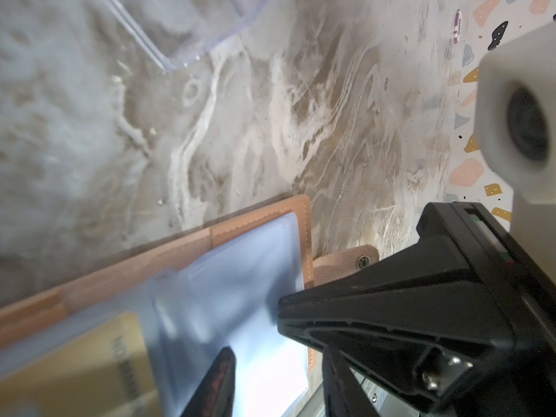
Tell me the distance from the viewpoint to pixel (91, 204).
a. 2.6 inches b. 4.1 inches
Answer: a.
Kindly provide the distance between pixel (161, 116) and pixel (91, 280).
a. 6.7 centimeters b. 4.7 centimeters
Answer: b.
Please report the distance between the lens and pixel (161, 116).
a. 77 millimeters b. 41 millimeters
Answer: a.
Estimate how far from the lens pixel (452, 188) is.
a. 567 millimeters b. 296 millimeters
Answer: a.
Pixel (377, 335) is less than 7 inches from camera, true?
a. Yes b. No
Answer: a.
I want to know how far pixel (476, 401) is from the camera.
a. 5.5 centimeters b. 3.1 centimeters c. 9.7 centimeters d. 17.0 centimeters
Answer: c.
